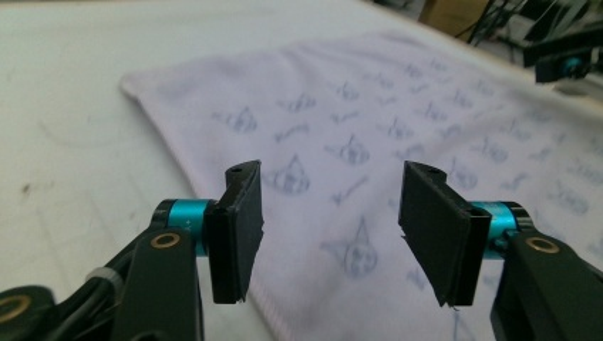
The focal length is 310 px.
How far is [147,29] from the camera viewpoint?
0.30 meters

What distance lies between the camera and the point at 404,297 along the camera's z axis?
141 mm

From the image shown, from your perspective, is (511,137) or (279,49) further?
(279,49)

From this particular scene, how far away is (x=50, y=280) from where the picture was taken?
0.12 metres

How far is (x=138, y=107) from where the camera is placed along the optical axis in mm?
206

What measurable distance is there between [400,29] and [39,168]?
1.484ft

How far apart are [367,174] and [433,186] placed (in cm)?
11.7

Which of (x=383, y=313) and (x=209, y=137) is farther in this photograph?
(x=209, y=137)

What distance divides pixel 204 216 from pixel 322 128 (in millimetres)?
165

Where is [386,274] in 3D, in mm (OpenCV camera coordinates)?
(40, 50, 148)

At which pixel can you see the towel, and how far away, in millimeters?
[342,128], 231 millimeters

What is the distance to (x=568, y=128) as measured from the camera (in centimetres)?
30.6

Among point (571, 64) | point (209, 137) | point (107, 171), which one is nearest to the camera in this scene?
point (107, 171)

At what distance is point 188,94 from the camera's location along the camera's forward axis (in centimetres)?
22.8

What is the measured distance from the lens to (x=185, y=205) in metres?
0.08

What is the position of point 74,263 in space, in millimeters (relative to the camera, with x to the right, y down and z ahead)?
(-93, 38, 125)

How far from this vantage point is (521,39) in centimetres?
271.1
